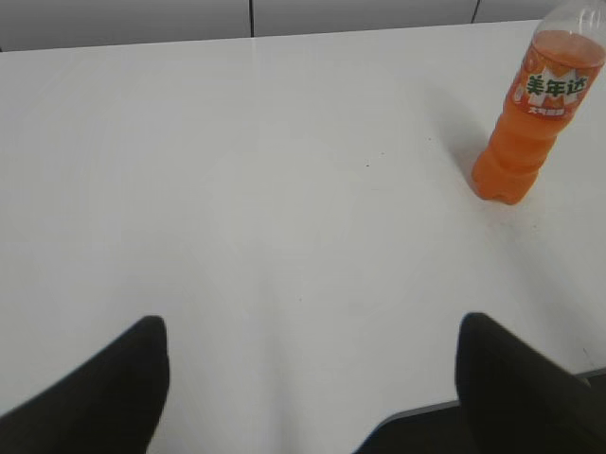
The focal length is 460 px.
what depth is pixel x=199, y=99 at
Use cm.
~59.5 cm.
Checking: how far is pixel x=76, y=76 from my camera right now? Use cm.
~61.9 cm.
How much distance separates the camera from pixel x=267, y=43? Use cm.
~69.5 cm.
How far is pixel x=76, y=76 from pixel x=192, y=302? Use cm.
~39.6 cm.
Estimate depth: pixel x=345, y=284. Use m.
~0.415 m.
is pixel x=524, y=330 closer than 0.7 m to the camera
Yes.
